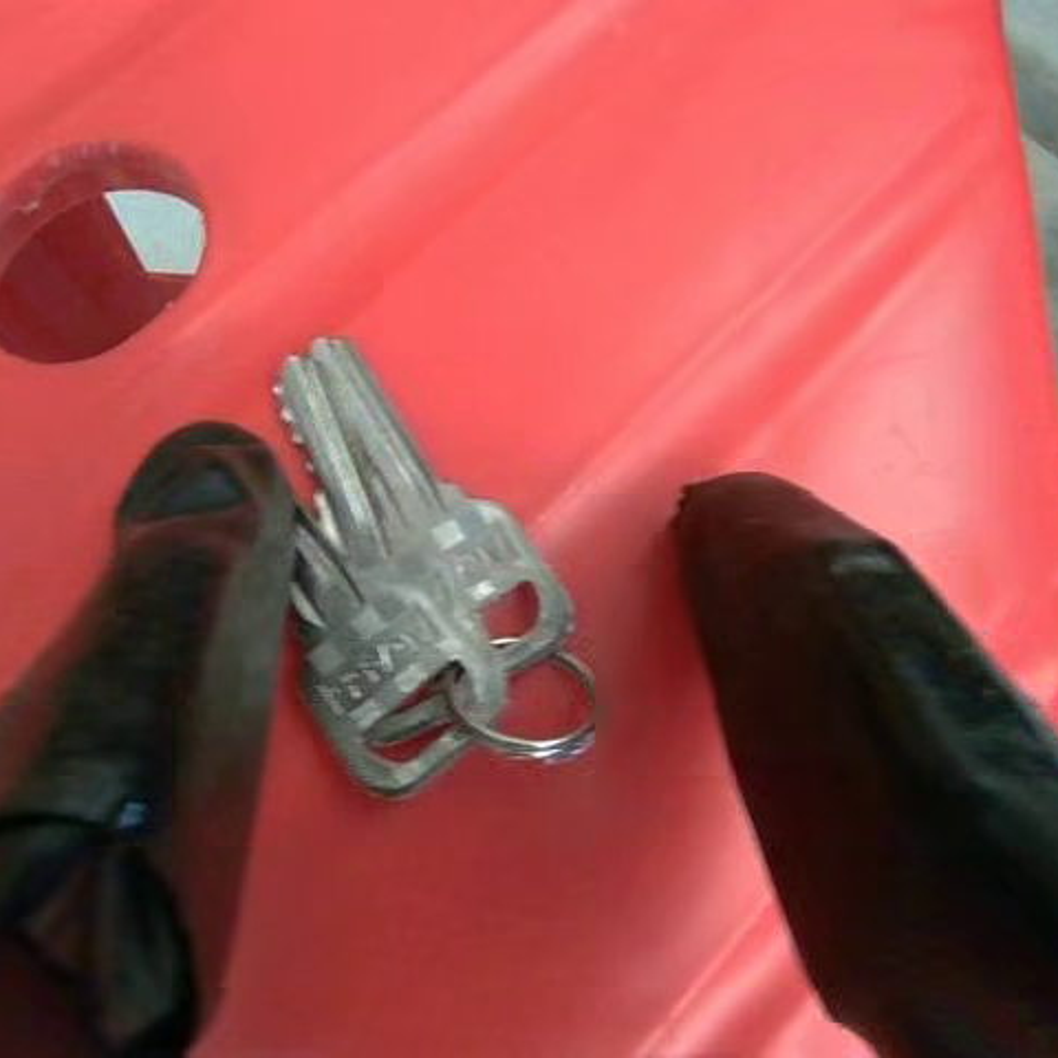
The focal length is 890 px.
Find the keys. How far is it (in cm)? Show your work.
Location: (413, 598)
Endpoints: (374, 374), (464, 751)
Size in the image = √((464 - 374)² + (751 - 374)²) = 388 px
True size ≈ 4.5 cm
Distance = focal length × true size / size in the image = 890 × 4.5 / 388 = 10.3 cm
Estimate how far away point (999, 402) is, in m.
0.112
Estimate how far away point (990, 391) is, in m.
0.112
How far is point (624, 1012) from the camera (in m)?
0.088
